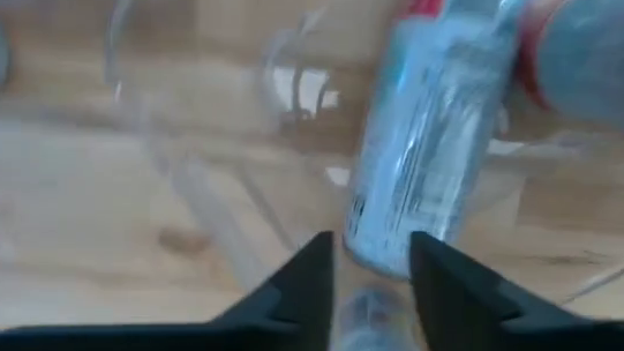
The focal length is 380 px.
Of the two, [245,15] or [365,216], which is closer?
[365,216]

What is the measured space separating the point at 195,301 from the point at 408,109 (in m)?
0.190

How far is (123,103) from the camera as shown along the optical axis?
22.4 cm

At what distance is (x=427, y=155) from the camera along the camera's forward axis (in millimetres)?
152

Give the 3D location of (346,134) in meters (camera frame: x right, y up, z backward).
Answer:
(0.020, 0.023, -0.214)

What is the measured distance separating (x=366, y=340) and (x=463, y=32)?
0.152 metres

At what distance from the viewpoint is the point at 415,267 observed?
95 mm

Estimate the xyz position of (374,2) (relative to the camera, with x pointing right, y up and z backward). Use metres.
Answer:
(0.033, 0.090, -0.195)

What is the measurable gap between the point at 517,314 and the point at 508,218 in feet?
0.587

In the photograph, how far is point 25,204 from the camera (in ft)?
0.812

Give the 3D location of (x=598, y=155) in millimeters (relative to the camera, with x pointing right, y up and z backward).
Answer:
(164, 12, -200)

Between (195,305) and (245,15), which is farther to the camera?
(195,305)

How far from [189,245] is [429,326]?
0.618 feet

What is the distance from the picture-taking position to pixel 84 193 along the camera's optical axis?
0.241 meters

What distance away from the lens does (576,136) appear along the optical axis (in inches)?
7.85

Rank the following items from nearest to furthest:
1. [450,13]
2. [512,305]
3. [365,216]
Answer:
[512,305] < [450,13] < [365,216]

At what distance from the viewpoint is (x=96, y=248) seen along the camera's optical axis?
250 mm

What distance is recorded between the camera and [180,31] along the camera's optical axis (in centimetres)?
21.1

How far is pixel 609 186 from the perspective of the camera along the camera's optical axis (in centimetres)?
20.4

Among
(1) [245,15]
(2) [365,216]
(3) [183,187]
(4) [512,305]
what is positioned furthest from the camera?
(3) [183,187]

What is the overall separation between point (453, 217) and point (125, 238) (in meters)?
0.201

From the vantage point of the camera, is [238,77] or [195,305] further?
[195,305]

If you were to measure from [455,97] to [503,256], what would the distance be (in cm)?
12.7
